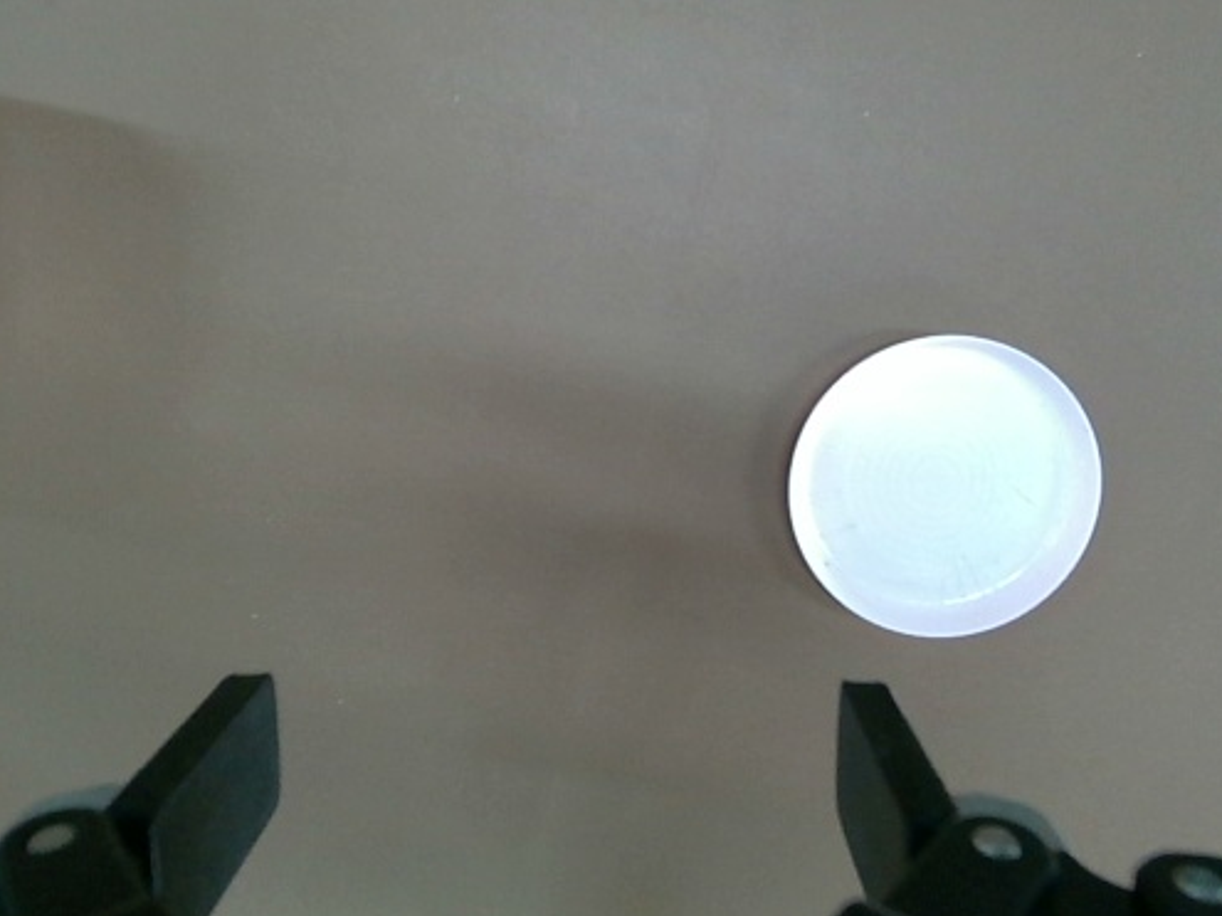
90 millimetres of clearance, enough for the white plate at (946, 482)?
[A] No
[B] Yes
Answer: A
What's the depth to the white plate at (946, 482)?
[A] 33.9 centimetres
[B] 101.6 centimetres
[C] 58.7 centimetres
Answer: C
